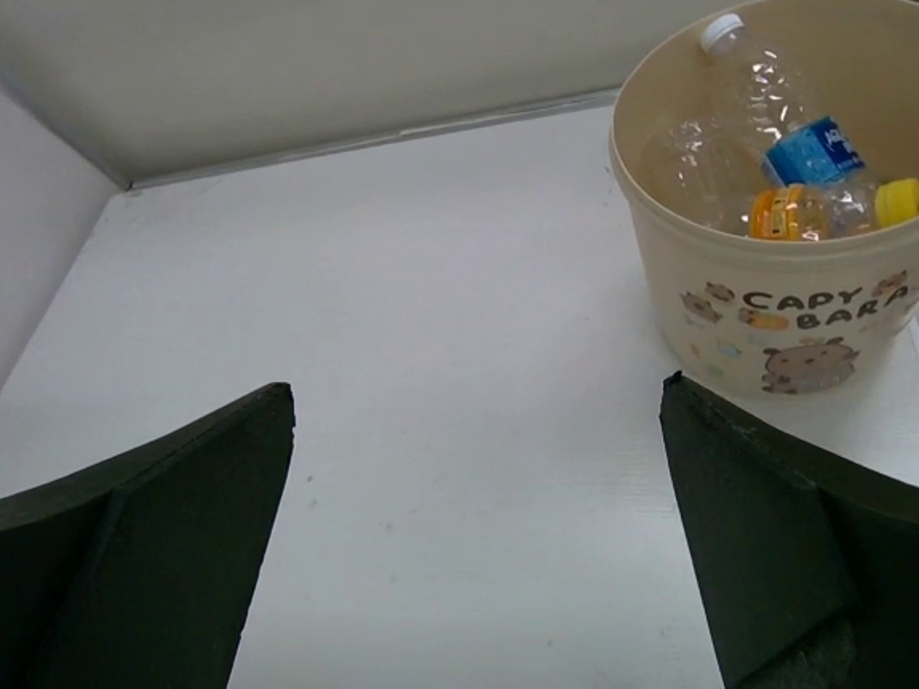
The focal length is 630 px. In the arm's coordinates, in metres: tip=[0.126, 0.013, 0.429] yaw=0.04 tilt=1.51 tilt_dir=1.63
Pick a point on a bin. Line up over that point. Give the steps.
Bin: pixel (763, 317)
Going straight down, the gripper lands at: (656, 650)
Offset right in the image ≈ 0.112 m
Offset up in the image ≈ 0.167 m
Image right, in the arm's axes = (cos(yaw), sin(yaw)) = (cos(0.04), sin(0.04)) = (0.999, 0.040)
Image up, in the arm's axes = (-sin(yaw), cos(yaw)) = (-0.040, 0.999)
Move = offset right · image right + offset up · image up = 0.112 · (0.999, 0.040) + 0.167 · (-0.040, 0.999) = (0.105, 0.171) m
New position = tip + move = (0.126, 0.013) + (0.105, 0.171) = (0.231, 0.184) m
Length of the move = √(0.105² + 0.171²) = 0.201 m
Lined up already (within 0.02 m)? 0.201 ≥ 0.02, so no
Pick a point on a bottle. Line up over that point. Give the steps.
Bottle: pixel (795, 213)
Going straight down, the gripper lands at: (656, 650)
Offset right in the image ≈ 0.135 m
Offset up in the image ≈ 0.194 m
Image right, in the arm's axes = (cos(yaw), sin(yaw)) = (cos(0.04), sin(0.04)) = (0.999, 0.040)
Image up, in the arm's axes = (-sin(yaw), cos(yaw)) = (-0.040, 0.999)
Move = offset right · image right + offset up · image up = 0.135 · (0.999, 0.040) + 0.194 · (-0.040, 0.999) = (0.127, 0.199) m
New position = tip + move = (0.126, 0.013) + (0.127, 0.199) = (0.253, 0.212) m
Length of the move = √(0.127² + 0.199²) = 0.236 m
Lined up already (within 0.02 m)? 0.236 ≥ 0.02, so no
